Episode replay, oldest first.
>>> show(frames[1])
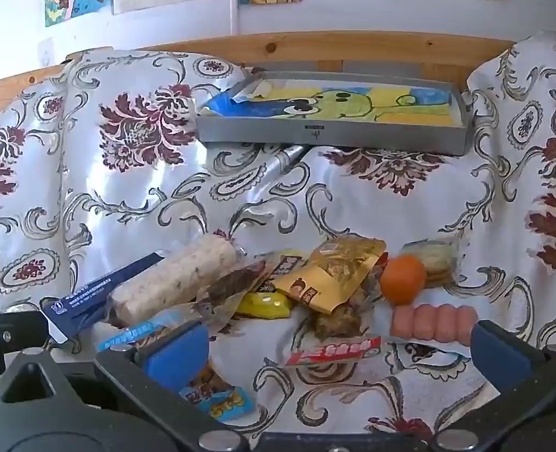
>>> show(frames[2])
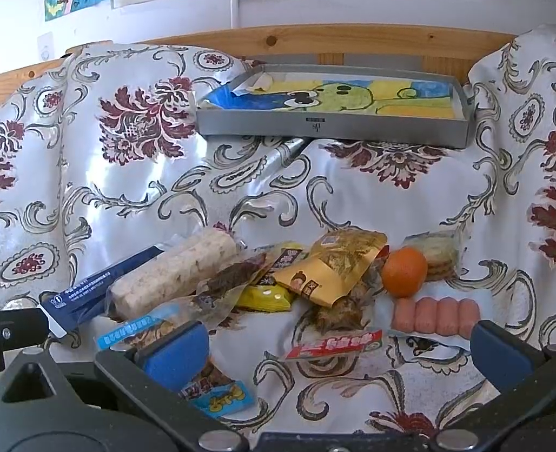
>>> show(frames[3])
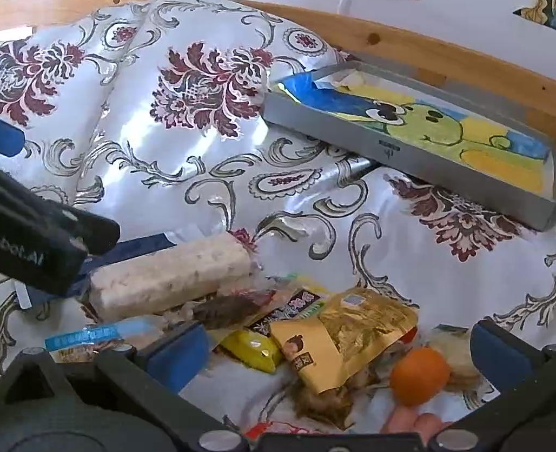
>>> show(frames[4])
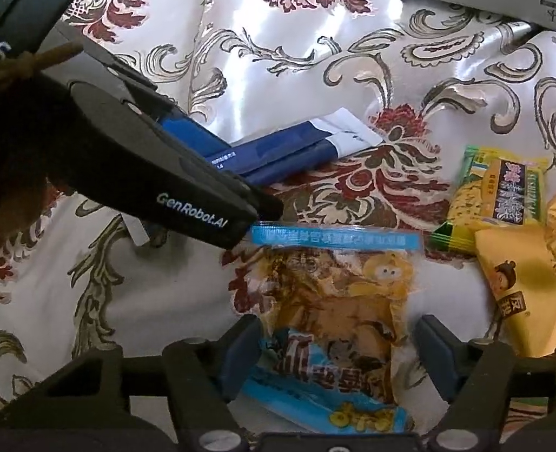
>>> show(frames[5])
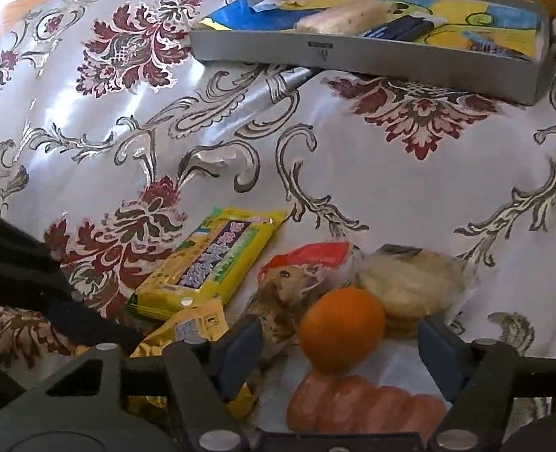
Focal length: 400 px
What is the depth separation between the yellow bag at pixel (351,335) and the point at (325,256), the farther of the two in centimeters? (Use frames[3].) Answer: ~10.3 cm
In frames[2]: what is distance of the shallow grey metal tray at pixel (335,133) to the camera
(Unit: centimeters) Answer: ~47.1 cm
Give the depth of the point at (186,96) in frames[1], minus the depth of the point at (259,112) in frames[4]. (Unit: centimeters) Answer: 29.4 cm
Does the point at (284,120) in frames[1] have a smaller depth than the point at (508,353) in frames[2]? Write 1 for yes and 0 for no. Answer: 0
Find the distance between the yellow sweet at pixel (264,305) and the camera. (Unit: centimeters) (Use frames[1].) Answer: ~29.2 cm
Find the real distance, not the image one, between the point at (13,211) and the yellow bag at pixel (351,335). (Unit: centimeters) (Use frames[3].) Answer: ~20.0 cm
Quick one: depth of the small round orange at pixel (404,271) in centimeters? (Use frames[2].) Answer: ~27.7 cm
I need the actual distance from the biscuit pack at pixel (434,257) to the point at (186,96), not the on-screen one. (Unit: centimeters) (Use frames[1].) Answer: ~44.3 cm
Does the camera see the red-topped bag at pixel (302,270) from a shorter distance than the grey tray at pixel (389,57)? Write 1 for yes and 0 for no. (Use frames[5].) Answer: 1
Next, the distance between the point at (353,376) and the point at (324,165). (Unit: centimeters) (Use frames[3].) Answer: ~25.9 cm
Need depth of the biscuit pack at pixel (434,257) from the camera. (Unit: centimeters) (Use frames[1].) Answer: ~30.4 cm
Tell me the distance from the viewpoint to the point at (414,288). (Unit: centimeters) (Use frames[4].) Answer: ~14.8 cm
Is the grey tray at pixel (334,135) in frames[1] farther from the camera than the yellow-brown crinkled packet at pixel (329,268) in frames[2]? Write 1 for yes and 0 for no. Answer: 1
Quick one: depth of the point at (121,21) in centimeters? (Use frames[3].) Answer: ~52.4 cm
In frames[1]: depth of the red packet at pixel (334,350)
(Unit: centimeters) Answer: ~24.6 cm
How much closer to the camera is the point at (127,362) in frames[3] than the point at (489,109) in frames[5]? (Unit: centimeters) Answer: 16.4 cm
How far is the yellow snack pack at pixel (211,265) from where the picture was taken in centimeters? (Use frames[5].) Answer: ~22.5 cm
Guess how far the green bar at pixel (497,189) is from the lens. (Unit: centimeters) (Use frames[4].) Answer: ~19.4 cm
